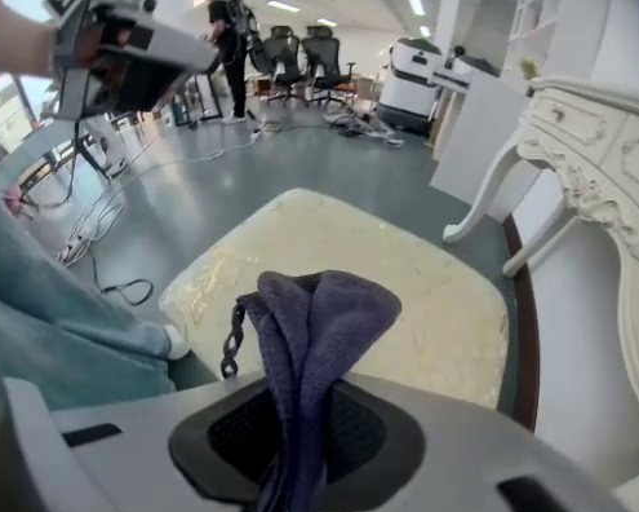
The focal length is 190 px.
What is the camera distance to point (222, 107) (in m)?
2.468

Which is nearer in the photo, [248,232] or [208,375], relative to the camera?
[248,232]

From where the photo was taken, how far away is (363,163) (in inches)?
52.01

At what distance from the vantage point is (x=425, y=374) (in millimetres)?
129

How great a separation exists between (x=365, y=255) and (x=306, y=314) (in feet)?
0.389

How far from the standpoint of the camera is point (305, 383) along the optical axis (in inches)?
2.92

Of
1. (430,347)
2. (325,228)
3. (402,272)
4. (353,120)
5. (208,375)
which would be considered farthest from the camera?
(353,120)

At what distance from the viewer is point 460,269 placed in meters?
0.204

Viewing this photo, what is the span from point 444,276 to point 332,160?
130.5 cm

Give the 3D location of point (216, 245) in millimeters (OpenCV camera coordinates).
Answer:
(-114, -13, 197)

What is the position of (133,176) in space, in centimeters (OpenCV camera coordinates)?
(-150.8, -69.4, 113.3)

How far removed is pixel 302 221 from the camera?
224mm

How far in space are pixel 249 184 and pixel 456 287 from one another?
1.111 meters

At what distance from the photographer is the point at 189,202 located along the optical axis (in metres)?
0.916

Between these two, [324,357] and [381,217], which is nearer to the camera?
[324,357]

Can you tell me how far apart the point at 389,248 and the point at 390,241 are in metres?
0.014

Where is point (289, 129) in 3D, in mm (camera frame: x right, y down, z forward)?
(-268, -1238, 1715)

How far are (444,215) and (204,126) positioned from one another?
261.6cm

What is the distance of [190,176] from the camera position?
3.592ft

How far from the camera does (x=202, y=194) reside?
0.963 m

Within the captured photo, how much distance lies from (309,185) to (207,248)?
65.0 cm

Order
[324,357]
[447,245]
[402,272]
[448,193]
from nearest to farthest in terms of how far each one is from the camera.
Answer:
[324,357] < [402,272] < [447,245] < [448,193]

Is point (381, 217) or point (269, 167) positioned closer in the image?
point (381, 217)
